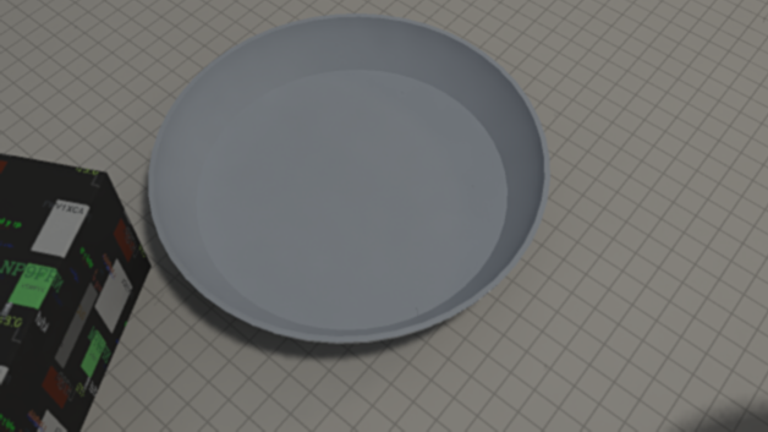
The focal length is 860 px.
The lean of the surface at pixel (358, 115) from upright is 90°.
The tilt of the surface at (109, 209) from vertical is 0°.
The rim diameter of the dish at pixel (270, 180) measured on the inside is 14 cm.
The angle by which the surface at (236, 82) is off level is 58°.
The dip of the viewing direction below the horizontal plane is 58°.
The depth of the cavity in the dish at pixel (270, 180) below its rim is 2 cm.
